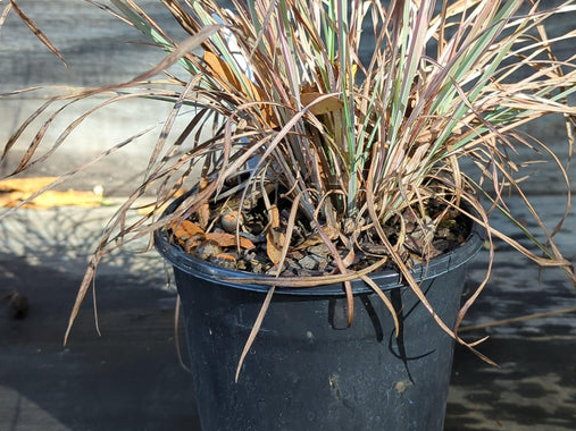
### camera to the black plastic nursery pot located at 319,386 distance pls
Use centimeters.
approximately 66.8 cm

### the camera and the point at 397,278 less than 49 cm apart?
nope

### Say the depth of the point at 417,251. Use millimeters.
approximately 682 mm

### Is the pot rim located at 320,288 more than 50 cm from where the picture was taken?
yep

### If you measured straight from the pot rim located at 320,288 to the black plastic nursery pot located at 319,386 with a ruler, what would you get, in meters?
approximately 0.057 m

